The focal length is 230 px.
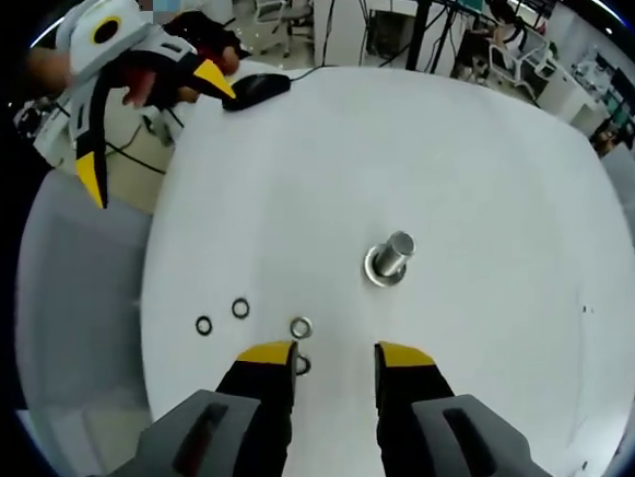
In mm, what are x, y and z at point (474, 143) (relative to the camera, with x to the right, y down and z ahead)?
(222, -137, 255)

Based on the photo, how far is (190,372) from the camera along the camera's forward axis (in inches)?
6.58

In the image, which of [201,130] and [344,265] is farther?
[201,130]

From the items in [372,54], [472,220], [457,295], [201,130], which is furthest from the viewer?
[372,54]

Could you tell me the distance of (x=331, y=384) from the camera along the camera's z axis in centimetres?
16.2

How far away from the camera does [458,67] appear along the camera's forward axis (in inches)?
50.42

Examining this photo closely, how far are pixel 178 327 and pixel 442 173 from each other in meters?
0.326

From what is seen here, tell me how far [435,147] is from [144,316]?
394 millimetres

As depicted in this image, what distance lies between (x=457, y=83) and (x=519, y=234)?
32.8cm

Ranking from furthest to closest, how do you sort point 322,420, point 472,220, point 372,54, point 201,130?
1. point 372,54
2. point 201,130
3. point 472,220
4. point 322,420

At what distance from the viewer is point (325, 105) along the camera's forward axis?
0.932 ft

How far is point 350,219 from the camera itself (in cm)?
21.7

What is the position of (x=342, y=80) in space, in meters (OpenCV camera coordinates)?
(0.038, -0.256, 0.311)

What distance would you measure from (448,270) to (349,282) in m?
0.097

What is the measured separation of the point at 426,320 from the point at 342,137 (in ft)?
0.716

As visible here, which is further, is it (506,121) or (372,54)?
(372,54)

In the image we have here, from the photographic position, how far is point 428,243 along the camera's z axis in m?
0.204

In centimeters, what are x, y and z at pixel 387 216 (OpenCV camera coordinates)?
(6.7, -2.2, 21.6)

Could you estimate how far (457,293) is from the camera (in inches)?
7.21

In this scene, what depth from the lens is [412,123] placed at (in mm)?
268

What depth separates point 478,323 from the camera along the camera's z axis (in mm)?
170

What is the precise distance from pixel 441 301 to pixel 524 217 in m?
0.178
